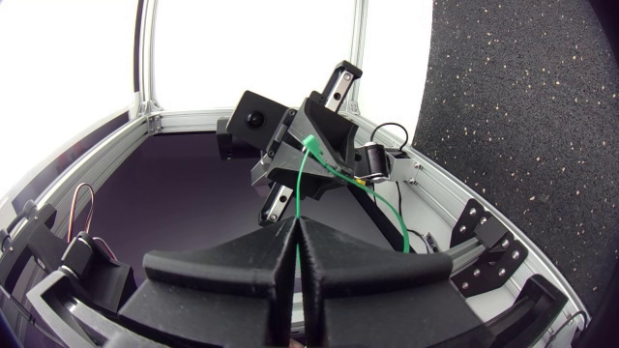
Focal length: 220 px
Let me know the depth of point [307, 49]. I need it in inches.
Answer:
27.7 in.
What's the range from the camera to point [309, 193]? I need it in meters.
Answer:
It's roughly 0.176 m from the lens.
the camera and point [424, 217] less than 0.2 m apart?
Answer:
no
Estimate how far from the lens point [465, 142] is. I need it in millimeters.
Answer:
It's 333 mm away.
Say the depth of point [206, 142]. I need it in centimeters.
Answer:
It's about 280.0 cm away.
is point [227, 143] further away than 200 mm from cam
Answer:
yes
